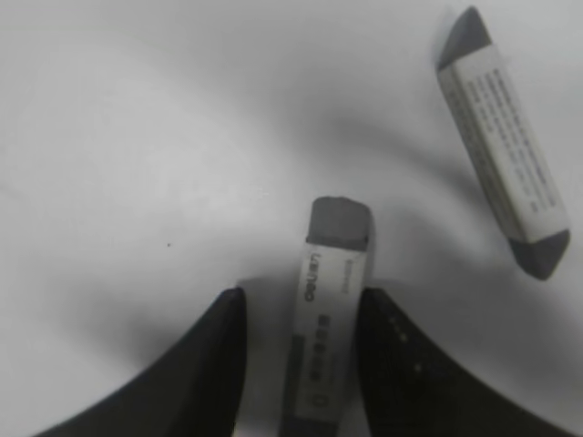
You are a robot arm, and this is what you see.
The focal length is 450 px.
(1) which one closer to camera, the spot at pixel (159, 218) or the spot at pixel (459, 73)?
Solution: the spot at pixel (459, 73)
(2) Compute the depth of the spot at pixel (415, 313) in camera coordinates. Answer in centimeters.
Solution: around 12.2 cm
(3) Could you tell me how far apart the spot at pixel (530, 55) and the spot at pixel (415, 313) really are, in centimeters?
Solution: around 7.3 cm
(4) I need the actual distance from the spot at pixel (353, 108) to the spot at pixel (159, 218), not the on-screen one. Answer in centimeters.
Solution: around 6.1 cm
(5) What's the depth to the spot at pixel (530, 55), in centimeters?
Solution: around 11.4 cm
(6) depth from camera for the spot at pixel (482, 319)
Answer in centimeters.
Solution: around 12.1 cm
